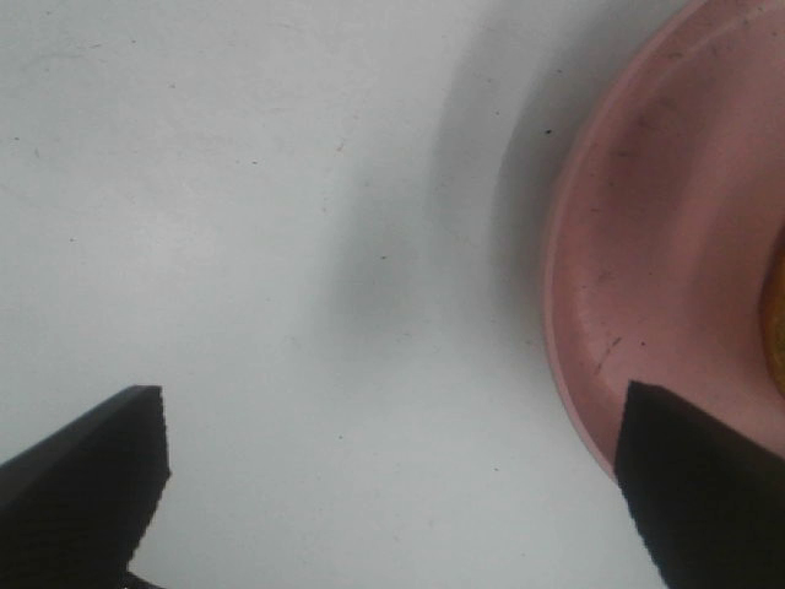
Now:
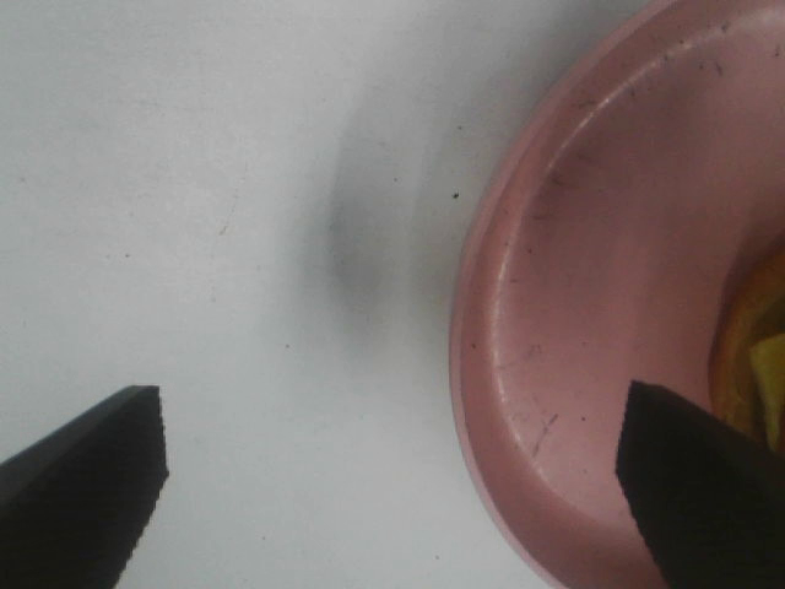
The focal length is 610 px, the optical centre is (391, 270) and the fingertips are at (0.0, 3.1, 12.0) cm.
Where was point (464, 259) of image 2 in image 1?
[551, 188]
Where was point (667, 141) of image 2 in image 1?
[739, 95]
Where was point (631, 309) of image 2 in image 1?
[695, 243]
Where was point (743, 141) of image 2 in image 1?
out of view
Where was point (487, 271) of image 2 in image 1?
[574, 200]
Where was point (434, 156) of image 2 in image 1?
[533, 94]
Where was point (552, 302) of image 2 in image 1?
[627, 232]
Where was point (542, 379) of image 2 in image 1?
[610, 304]
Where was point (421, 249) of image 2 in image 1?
[512, 178]
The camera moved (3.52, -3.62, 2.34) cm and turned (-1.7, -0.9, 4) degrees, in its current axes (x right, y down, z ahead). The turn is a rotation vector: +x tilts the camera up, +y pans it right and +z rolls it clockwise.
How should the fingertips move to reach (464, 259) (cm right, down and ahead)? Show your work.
Match in image 1: (551, 188)
Lens distortion: small
With the camera's turn undone = (551, 188) rotated by (1.7, 0.9, -4) degrees = (555, 158)
Disparity in y = 158 - 259 = -101 px
Pixels from centre = 158 - 270 = -112 px
Depth = (focal length × move down - pixels from centre × move ahead) / disparity = (610 × (-3.62) - (-112) × 2.34) / (-101) = (-2208.2 - (-262.08)) / (-101) = -1946.12 / (-101) = 19.3 cm
Right of the camera = (x - centre x) × depth / focal length = (464 - 391) × 19.3 / 610 = 2.3 cm
Down from the camera = (y - centre y) × depth / focal length = (259 - 270) × 19.3 / 610 = -0.3 cm
Offset = (right, down, depth) - fingertips = (2.3, -0.3, 19.3) - (0.0, 3.1, 12.0) = (2.3, -3.4, 7.3) cm
Is that point where the fingertips would close? no
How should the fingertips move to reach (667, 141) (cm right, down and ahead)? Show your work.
Match in image 1: (739, 95)
Lens distortion: small
With the camera's turn undone = (739, 95) rotated by (1.7, 0.9, -4) degrees = (741, 49)
Disparity in y = 49 - 141 = -92 px
Pixels from centre = 49 - 270 = -221 px
Depth = (focal length × move down - pixels from centre × move ahead) / disparity = (610 × (-3.62) - (-221) × 2.34) / (-92) = (-2208.2 - (-517.14)) / (-92) = -1691.06 / (-92) = 18.4 cm
Right of the camera ≈ 8.2 cm
Down from the camera ≈ -3.8 cm
Offset = (right, down, depth) - fingertips = (8.2, -3.8, 18.4) - (0.0, 3.1, 12.0) = (8.2, -6.9, 6.4) cm
Is that point where the fingertips would close? no
